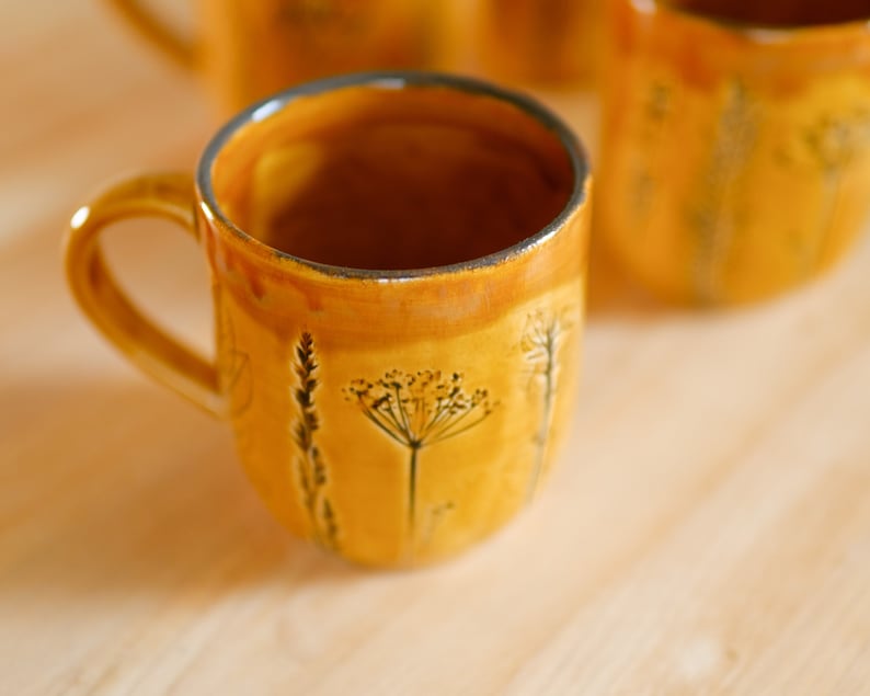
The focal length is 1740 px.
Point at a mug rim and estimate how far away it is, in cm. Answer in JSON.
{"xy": [397, 83], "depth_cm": 38.8}
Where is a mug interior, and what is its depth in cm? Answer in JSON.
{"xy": [391, 175], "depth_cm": 40.8}
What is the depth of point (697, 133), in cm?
42.0
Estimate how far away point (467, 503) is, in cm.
37.2
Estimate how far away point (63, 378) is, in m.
0.438
